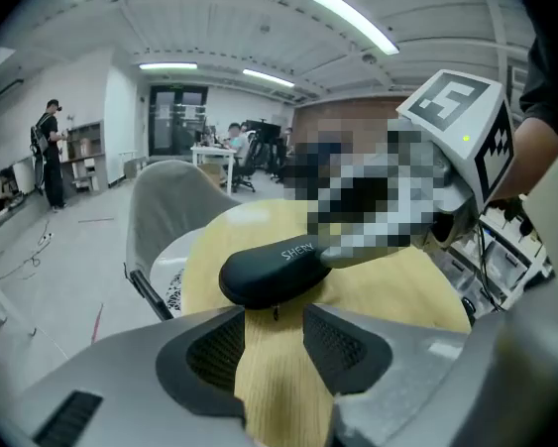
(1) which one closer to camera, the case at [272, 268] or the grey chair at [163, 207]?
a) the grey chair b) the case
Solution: b
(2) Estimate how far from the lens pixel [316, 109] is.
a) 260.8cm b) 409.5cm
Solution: b
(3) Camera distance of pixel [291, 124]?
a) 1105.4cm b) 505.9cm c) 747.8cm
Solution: b
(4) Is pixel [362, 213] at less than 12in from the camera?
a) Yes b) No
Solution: a
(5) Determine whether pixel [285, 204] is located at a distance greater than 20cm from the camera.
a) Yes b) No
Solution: a
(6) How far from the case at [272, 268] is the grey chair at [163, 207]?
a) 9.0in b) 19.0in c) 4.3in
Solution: b
